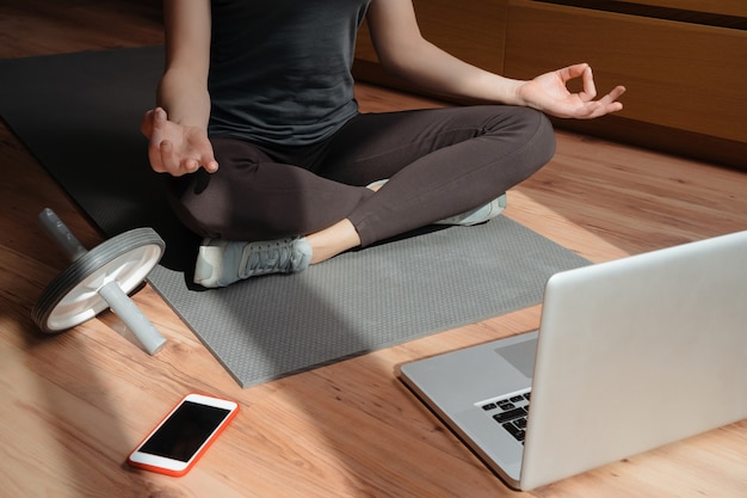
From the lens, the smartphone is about 1.82 m away.
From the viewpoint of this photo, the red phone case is 1.78 m away.
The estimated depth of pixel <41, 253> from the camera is 2.33 m.
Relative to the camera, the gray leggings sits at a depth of 2.35 m.
